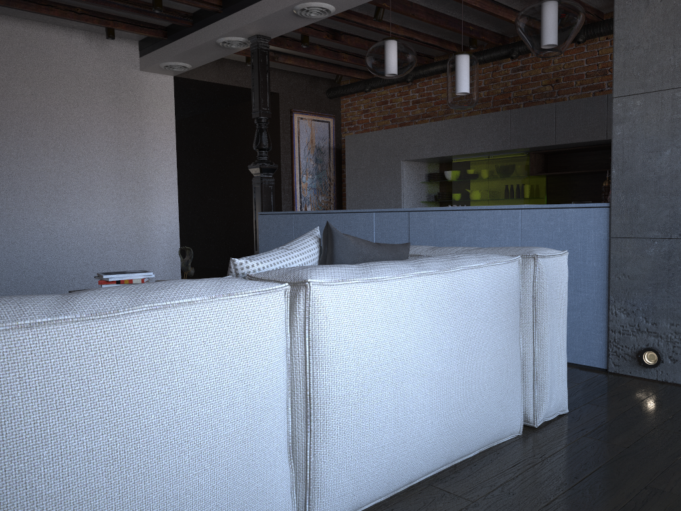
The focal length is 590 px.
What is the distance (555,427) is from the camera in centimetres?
220

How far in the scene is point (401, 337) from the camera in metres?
1.62

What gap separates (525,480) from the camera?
1.77m

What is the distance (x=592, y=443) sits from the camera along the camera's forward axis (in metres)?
2.05

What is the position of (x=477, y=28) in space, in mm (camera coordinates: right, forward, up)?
(1416, 6081, 2374)

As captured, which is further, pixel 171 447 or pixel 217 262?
pixel 217 262

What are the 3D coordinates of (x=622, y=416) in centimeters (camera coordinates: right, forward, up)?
(110, 230, -62)

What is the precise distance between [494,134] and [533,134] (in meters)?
0.43

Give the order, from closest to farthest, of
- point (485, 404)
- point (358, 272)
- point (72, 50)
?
point (358, 272) < point (485, 404) < point (72, 50)

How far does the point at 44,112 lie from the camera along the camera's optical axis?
19.0 ft

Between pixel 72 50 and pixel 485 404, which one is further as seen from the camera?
pixel 72 50

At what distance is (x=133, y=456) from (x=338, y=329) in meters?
0.57

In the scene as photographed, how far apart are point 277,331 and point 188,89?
674 centimetres

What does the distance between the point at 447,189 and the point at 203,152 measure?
13.3 feet

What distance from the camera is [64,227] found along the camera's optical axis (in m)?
5.98

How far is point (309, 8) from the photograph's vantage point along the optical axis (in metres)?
4.56

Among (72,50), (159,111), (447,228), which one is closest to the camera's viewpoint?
(447,228)

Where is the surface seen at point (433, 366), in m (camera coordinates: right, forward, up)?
(0.27, 1.70, -0.31)

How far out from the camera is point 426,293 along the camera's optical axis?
5.67 feet

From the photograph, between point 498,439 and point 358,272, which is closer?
point 358,272

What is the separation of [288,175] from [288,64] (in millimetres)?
1487

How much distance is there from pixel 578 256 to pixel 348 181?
4.71m

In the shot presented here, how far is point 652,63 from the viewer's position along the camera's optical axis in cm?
269
